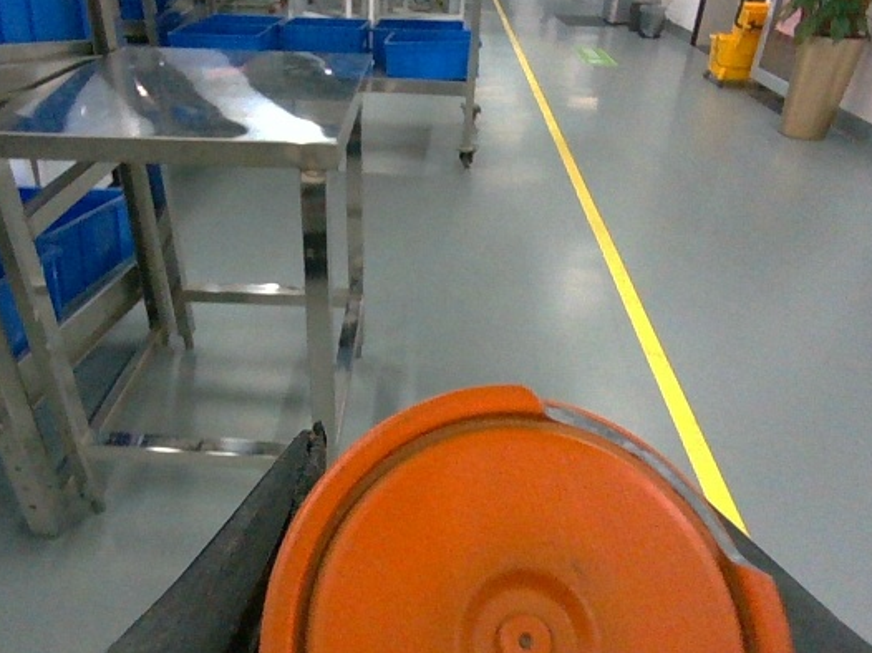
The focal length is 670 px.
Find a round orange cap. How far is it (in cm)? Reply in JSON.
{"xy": [521, 549], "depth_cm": 6.4}
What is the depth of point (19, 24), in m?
1.214
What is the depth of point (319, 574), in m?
0.072
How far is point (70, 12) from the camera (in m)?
1.377
